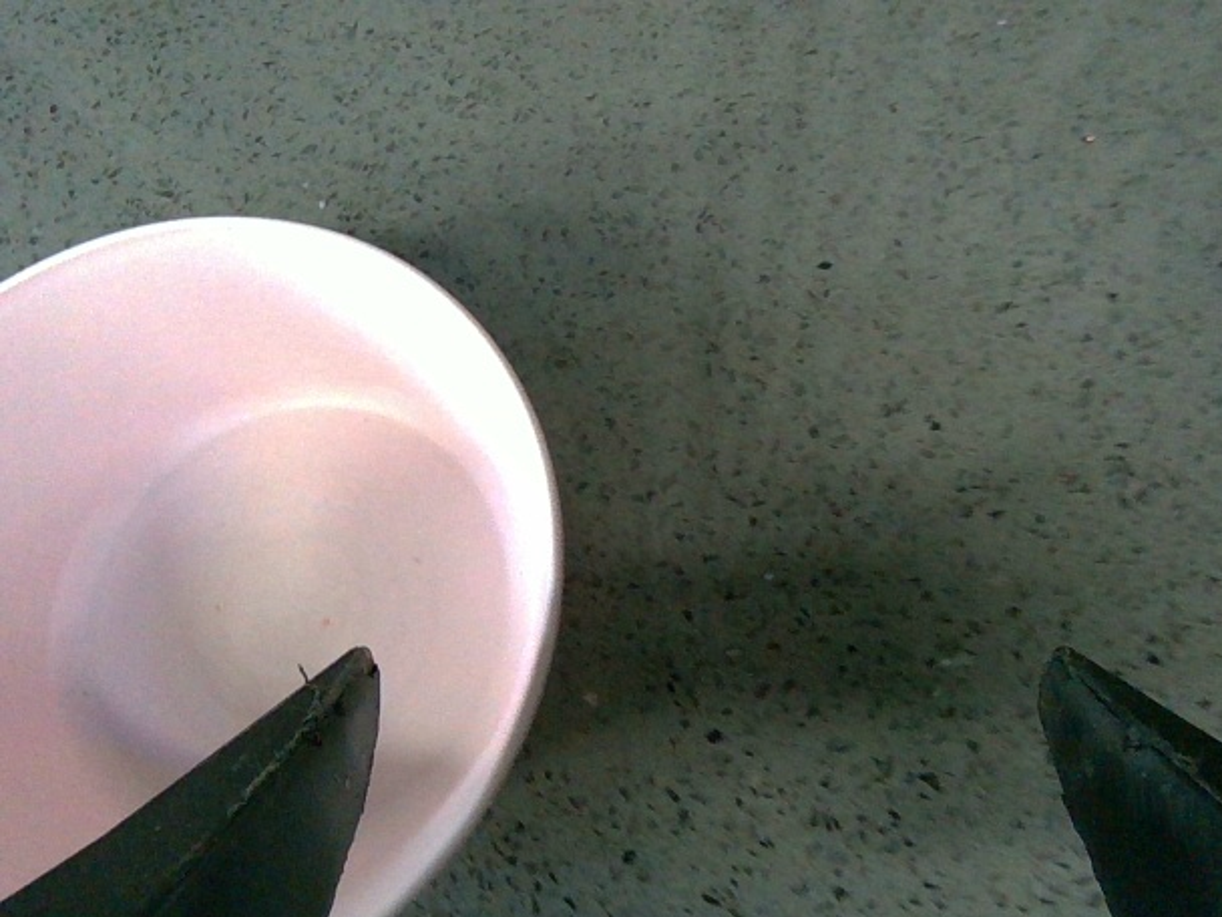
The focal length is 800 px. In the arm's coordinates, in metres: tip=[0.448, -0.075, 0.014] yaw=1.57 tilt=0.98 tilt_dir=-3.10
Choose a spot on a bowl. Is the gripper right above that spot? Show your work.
Bowl: at (244, 505)
Where the gripper would land: (700, 736)
Error right in the picture ≈ -0.092 m
Error up in the picture ≈ 0.044 m
Picture right, in the arm's axes = (cos(yaw), sin(yaw)) = (cos(1.57), sin(1.57)) = (0.001, 1.000)
Picture up, in the arm's axes = (-sin(yaw), cos(yaw)) = (-1.000, 0.001)
Move = error right × picture right + error up × picture up = -0.092 × (0.001, 1.000) + 0.044 × (-1.000, 0.001) = (-0.044, -0.092) m
Goal = tip + move = (0.448, -0.075) + (-0.044, -0.092) = (0.404, -0.167) m
Length of the move = √((-0.044)² + (-0.092)²) = 0.102 m
Lined up (within 0.02 m)? 0.102 ≥ 0.02, so no
